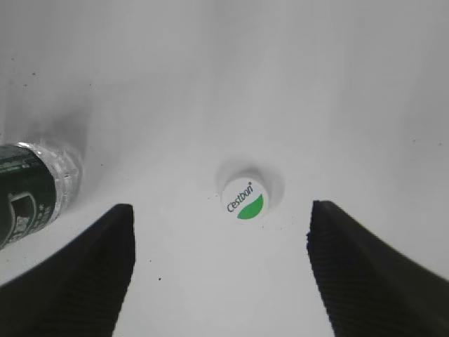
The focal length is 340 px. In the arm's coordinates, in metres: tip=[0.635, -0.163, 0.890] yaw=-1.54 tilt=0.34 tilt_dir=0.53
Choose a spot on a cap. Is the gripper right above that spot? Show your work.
Cap: pixel (245, 199)
Spot straight below the gripper: (244, 178)
Gap right in the picture ~ 0.001 m
Gap up in the picture ~ -0.012 m
Picture right, in the arm's axes = (cos(yaw), sin(yaw)) = (cos(-1.54), sin(-1.54)) = (0.031, -1.000)
Picture up, in the arm's axes = (-sin(yaw), cos(yaw)) = (1.000, 0.031)
Move = gap right * picture right + gap up * picture up = 0.001 * (0.031, -1.000) + (-0.012) * (1.000, 0.031) = (-0.012, -0.001) m
Target = tip + move = (0.635, -0.163) + (-0.012, -0.001) = (0.623, -0.164) m
Length of the move = sqrt((-0.012)**2 + (-0.001)**2) = 0.012 m
Lined up (within 0.02 m)? 0.012 < 0.02, so yes
